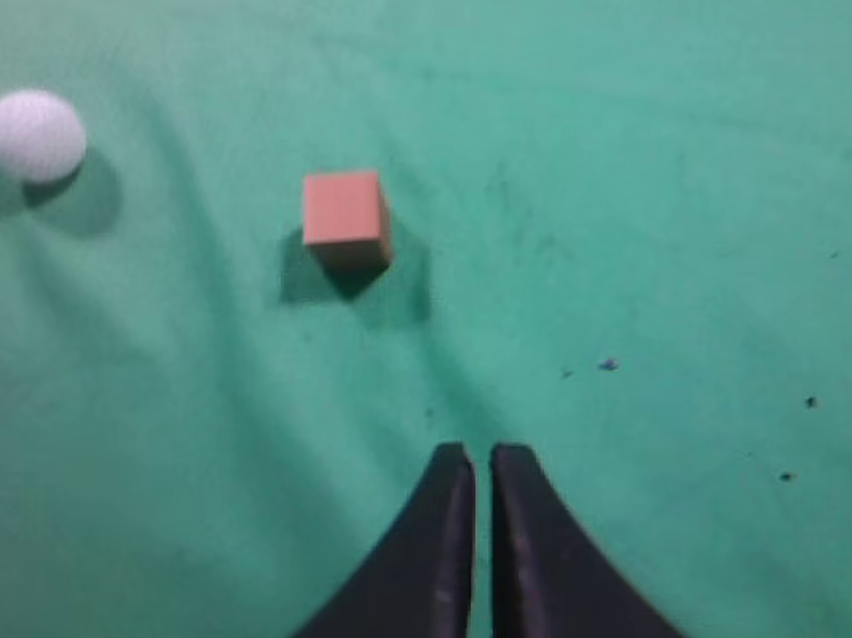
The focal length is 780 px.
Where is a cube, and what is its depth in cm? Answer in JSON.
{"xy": [347, 225], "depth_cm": 31.2}
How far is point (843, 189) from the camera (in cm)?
34.2
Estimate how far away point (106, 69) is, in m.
0.388
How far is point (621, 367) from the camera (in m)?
0.315
